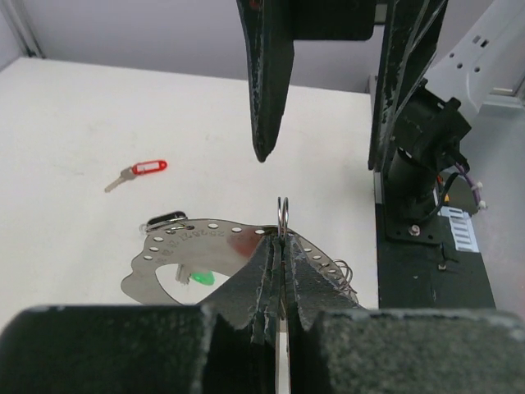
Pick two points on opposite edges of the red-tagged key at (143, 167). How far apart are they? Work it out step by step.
True span: about 4.9 cm
Edges: (131, 170), (167, 163)
Apparent span = sqrt((167 - 131)^2 + (170 - 163)^2) = 37 px
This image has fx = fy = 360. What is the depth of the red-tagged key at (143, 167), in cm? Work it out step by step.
Distance = focal length * true span / apparent span = 360 * 4.9 / 37 = 47.7 cm
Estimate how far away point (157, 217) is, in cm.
43.9
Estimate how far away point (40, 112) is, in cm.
57.9
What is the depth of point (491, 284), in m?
0.405
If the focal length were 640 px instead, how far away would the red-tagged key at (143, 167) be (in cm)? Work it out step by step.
Distance = focal length * true span / apparent span = 640 * 4.9 / 37 = 84.8 cm
